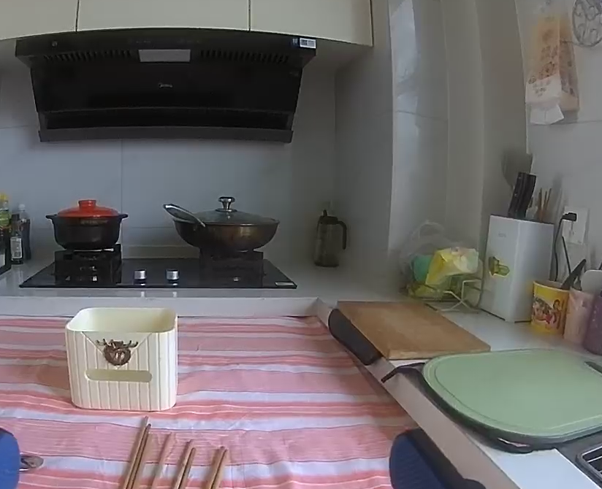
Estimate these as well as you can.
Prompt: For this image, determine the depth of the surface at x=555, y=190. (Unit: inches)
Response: 40 inches.

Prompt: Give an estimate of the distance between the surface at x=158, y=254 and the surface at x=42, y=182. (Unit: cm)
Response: 51 centimetres.

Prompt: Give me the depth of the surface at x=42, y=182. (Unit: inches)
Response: 56 inches.

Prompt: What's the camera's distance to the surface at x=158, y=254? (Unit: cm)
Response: 157 centimetres.

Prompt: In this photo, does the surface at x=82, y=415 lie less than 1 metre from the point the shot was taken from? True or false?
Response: True.

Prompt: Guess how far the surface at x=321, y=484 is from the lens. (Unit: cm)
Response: 47 centimetres.

